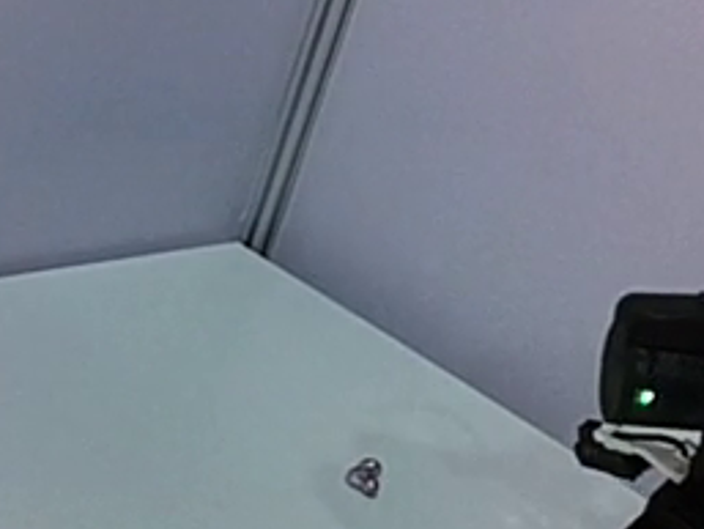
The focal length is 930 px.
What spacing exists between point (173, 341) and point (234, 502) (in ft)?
0.689

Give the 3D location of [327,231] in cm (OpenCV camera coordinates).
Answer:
(-2.8, -3.7, 104.8)

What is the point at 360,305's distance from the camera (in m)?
1.037

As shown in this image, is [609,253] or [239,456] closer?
[239,456]

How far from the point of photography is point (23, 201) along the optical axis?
763 mm

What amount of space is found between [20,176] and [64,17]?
14.0 centimetres

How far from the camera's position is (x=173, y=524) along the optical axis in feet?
1.837

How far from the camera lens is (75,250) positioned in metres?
0.848

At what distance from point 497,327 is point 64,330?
44.0cm

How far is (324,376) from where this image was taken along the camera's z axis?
81.6 centimetres

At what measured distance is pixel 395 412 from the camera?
80.2 centimetres

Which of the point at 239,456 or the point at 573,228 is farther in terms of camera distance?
the point at 573,228

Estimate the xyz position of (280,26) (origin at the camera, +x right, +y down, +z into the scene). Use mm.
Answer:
(-72, -248, 950)

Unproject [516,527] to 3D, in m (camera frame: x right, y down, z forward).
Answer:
(0.129, 0.201, 0.694)

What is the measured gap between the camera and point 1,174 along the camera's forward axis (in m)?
0.729

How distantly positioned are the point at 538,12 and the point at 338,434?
455mm

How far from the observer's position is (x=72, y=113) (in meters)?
0.765

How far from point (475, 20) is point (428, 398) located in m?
0.381

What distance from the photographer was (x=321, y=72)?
3.337 feet

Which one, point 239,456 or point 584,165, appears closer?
point 239,456

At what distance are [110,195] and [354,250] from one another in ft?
0.963
